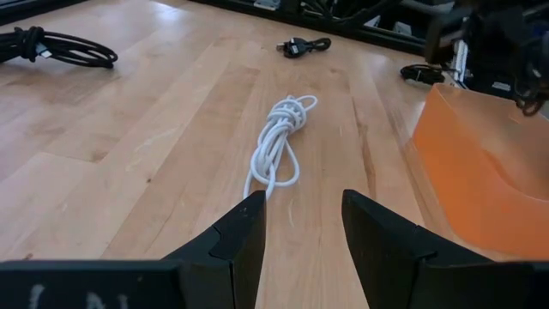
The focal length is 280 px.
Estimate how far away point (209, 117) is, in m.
0.303
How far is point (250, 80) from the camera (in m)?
0.385
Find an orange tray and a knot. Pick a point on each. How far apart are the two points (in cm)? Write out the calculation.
Orange tray: at (503, 140), depth: about 32.9 cm
Knot: at (29, 37), depth: about 28.6 cm
Difference across the image: about 54.0 cm
Depth difference = 32.9 - 28.6 = 4.3 cm
Straight-line distance = sqrt(difference across the image^2 + depth difference^2) = sqrt(54.0^2 + 4.3^2) = 54.2 cm
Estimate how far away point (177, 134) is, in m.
0.272
